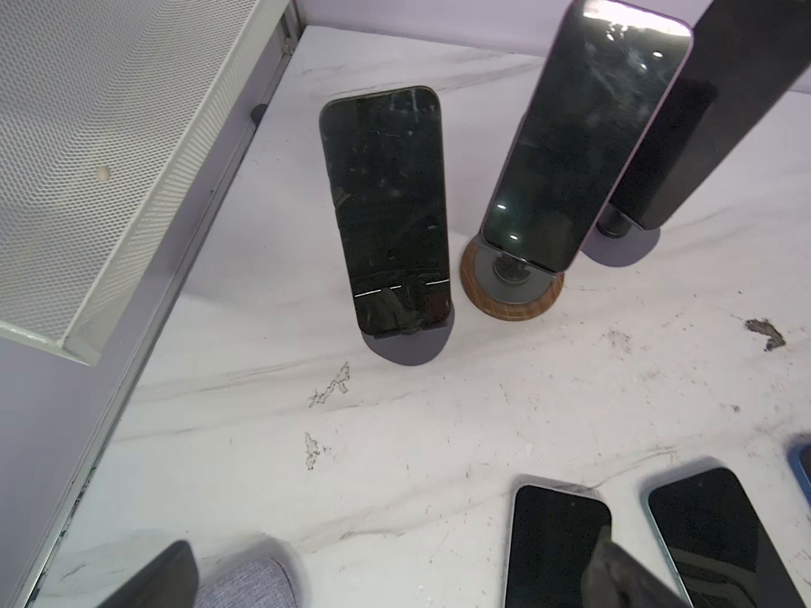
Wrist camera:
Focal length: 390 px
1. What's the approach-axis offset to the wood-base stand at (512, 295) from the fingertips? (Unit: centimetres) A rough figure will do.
Still 27 centimetres.
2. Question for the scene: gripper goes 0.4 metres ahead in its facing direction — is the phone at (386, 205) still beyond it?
No.
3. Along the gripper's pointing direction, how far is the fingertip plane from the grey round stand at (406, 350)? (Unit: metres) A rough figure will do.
0.25 metres ahead.
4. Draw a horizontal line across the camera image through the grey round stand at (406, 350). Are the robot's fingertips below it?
Yes.
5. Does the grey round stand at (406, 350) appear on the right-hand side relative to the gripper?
Yes.
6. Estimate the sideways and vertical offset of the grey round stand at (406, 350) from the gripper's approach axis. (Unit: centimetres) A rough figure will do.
It's 1 centimetre right and 8 centimetres down.
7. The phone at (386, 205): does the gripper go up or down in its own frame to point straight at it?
In the gripper's frame, the vertical direction toward the phone at (386, 205) is up.
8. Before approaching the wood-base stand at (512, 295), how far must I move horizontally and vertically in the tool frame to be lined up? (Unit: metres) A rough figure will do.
The gripper should go 0.11 metres right and 0.03 metres down.
